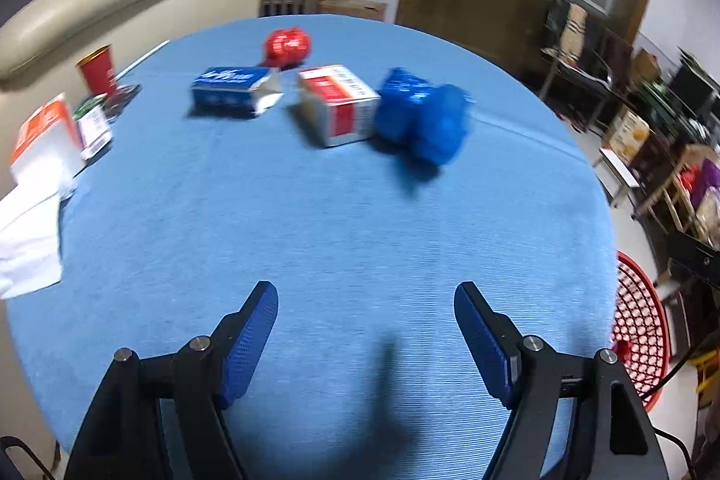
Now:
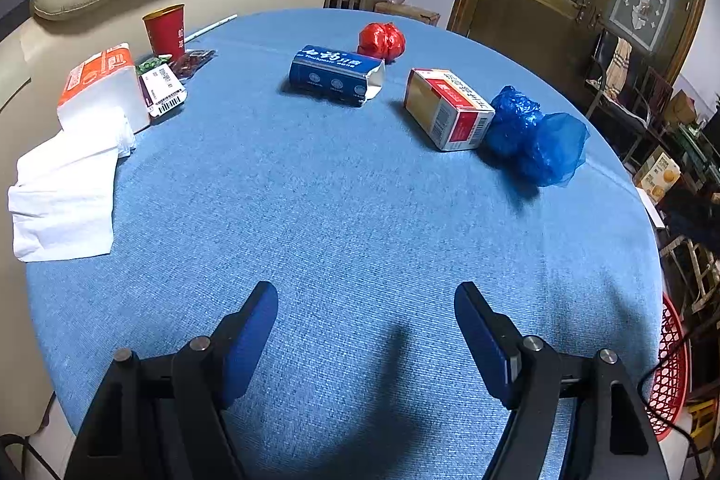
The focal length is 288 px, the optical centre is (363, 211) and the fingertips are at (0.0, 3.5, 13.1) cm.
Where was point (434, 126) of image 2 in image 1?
[318, 123]
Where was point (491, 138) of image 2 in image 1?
[381, 125]
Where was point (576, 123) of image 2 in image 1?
[456, 93]
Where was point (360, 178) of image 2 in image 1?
[242, 187]
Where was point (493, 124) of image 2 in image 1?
[381, 110]
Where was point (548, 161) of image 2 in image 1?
[434, 139]
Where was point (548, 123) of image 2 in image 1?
[433, 99]
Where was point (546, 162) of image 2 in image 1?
[432, 140]
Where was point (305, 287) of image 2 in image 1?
[203, 294]
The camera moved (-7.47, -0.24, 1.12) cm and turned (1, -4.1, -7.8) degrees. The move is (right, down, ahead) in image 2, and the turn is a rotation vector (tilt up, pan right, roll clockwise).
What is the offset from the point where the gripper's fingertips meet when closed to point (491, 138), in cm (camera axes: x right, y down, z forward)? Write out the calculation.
Same point in image 1: (381, 125)
Lens distortion: too large to triangulate
Depth ≈ 24.0 cm
Right of the camera ≈ 11.8 cm
Down from the camera ≈ -6.6 cm
Offset = (right, down, depth) − fingertips = (11.8, -6.6, 24.0) − (0.0, 3.5, 13.1) = (11.8, -10.1, 10.9) cm
Between the fingers? no
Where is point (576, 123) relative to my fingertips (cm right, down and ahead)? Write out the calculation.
Same point in image 1: (456, 93)
Lens distortion: too large to triangulate
Depth ≈ 17.0 cm
Right of the camera ≈ 16.5 cm
Down from the camera ≈ -6.8 cm
Offset = (right, down, depth) − fingertips = (16.5, -6.8, 17.0) − (0.0, 3.5, 13.1) = (16.5, -10.3, 3.9) cm
Between the fingers? no
